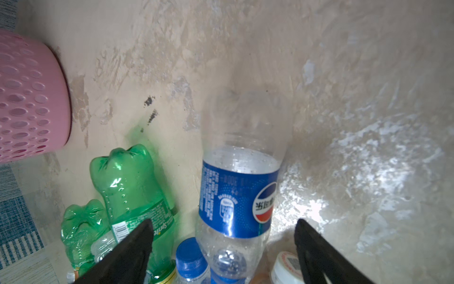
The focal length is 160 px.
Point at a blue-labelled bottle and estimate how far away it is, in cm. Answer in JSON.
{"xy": [246, 121], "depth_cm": 14.4}
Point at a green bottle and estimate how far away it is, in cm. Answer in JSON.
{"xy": [122, 173], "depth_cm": 16.7}
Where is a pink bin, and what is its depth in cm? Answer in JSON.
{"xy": [35, 108], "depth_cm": 24.9}
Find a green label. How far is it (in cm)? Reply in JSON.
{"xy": [158, 213], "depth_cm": 17.7}
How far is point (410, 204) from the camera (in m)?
0.103
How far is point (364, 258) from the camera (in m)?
0.119
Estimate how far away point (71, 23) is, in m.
0.250
